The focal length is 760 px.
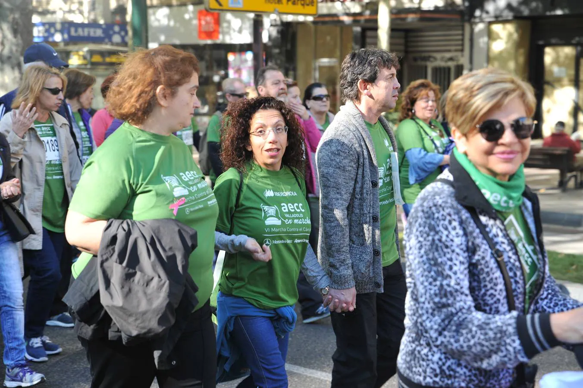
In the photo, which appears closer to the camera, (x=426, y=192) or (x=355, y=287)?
(x=426, y=192)

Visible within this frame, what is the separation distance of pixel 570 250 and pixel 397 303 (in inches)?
221

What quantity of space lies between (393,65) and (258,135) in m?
0.84

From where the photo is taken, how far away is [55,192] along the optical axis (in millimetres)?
5406

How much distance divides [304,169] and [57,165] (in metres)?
2.22

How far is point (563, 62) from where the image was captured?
19438 mm

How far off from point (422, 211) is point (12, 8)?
7.95 meters

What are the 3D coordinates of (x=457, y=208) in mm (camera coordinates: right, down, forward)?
(462, 39, 2119)

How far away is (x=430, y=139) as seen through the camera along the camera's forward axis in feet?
22.5

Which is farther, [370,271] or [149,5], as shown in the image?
[149,5]

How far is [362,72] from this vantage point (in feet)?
13.0

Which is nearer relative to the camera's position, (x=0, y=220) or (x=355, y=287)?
(x=355, y=287)

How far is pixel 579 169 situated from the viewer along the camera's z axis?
529 inches

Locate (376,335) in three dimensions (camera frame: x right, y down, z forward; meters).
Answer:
(0.43, 0.71, 3.84)

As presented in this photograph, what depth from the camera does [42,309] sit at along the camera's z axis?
5.18 m

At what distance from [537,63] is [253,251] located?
17890 millimetres

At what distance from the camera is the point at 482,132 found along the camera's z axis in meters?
2.19

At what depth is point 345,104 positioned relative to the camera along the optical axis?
4.09 meters

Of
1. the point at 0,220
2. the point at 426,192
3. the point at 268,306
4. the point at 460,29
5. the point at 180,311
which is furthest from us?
the point at 460,29

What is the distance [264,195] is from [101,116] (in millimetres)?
3922

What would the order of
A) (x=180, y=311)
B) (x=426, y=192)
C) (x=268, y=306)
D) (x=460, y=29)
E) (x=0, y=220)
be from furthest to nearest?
(x=460, y=29) > (x=0, y=220) > (x=268, y=306) > (x=180, y=311) > (x=426, y=192)

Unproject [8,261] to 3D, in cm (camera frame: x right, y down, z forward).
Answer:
(-173, 41, 467)

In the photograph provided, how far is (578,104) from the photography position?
19297 mm
